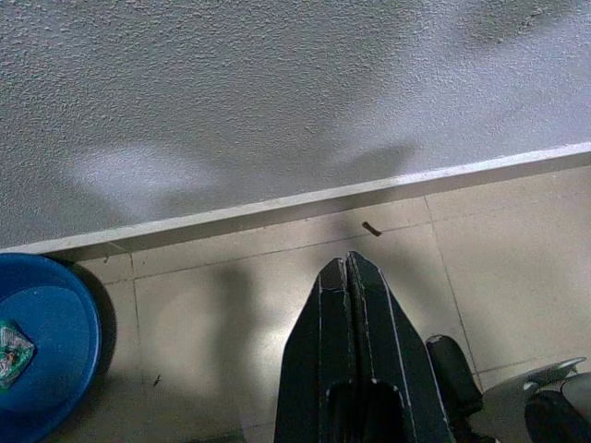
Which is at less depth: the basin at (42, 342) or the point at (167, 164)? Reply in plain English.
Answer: The point at (167, 164) is closer.
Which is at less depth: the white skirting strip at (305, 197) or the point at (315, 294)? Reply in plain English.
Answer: The point at (315, 294) is closer.
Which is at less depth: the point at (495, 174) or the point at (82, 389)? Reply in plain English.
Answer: The point at (82, 389) is closer.
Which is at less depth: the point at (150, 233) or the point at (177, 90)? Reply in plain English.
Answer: The point at (177, 90) is closer.
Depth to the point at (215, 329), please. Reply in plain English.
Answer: I'd estimate 65.2 centimetres.
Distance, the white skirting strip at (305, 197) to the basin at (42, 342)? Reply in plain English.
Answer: They're about 49.2 centimetres apart.
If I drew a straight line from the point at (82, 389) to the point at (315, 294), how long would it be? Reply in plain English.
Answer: approx 58.7 centimetres
